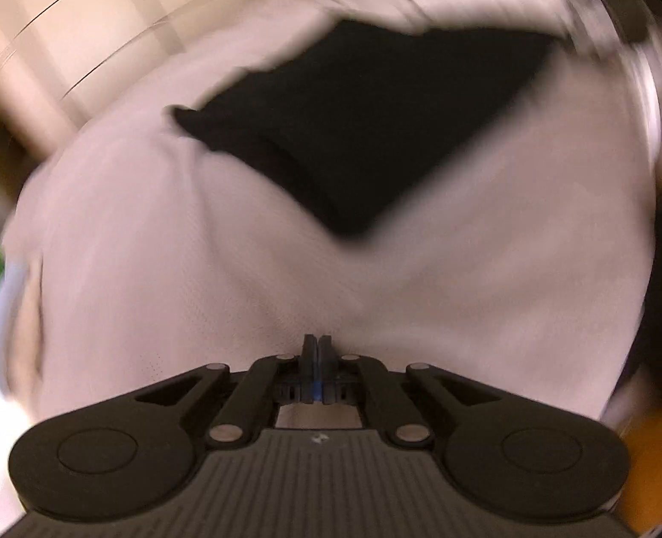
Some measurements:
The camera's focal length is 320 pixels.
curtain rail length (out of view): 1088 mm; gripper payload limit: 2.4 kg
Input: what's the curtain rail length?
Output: 1088 mm
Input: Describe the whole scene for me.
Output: A dark gripper sits at the bottom of the frame with its jaws together, facing a surface covered in pale cloth. A black piece of fabric lies on the cloth farther back, and the view is blurry. Light panels with dark lines between them show at the upper left.
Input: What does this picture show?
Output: A wrist-camera view of a dark gripper over a pale, pinkish cloth-covered surface with a black piece of fabric lying on it.
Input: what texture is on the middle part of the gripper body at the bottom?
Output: Fine parallel ridges
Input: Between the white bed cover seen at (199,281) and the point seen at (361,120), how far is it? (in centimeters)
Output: 17 cm
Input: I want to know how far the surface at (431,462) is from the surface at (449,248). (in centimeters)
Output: 12 cm
